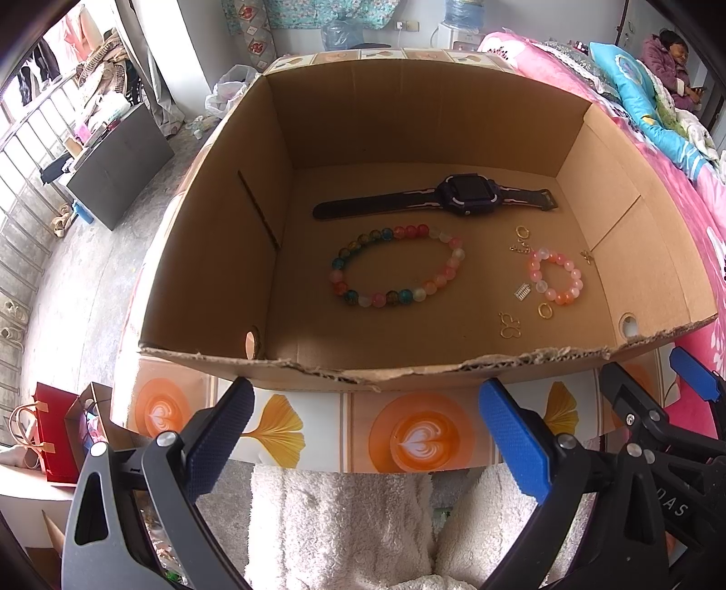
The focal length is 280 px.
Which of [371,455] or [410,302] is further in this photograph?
[410,302]

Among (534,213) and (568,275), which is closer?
(568,275)

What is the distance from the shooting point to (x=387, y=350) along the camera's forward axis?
0.182 meters

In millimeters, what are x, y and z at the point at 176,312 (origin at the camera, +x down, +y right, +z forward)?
(3, -73, 92)

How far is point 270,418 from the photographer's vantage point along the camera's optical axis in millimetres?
169

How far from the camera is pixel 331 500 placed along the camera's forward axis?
0.544 feet

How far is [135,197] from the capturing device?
992 mm

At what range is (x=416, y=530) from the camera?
0.192m

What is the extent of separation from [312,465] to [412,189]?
0.772 ft

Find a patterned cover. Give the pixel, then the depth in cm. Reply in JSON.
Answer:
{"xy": [408, 436], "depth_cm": 16.0}

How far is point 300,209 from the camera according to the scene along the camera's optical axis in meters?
0.232

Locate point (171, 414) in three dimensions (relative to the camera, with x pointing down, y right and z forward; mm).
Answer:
(85, -149, 167)

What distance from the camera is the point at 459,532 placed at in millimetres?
214

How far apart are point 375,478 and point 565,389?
6.24 inches

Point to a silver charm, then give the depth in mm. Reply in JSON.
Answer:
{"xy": [522, 291], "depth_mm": 191}

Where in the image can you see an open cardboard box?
[317, 368]

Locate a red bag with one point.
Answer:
[52,430]

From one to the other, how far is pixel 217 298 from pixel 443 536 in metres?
0.327

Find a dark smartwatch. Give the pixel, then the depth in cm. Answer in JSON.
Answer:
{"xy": [468, 196], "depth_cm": 20.8}

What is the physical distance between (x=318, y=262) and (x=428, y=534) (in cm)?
28.0

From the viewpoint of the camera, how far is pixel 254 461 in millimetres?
158

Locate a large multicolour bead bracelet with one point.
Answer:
(352, 248)

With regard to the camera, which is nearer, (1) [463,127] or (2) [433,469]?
(2) [433,469]
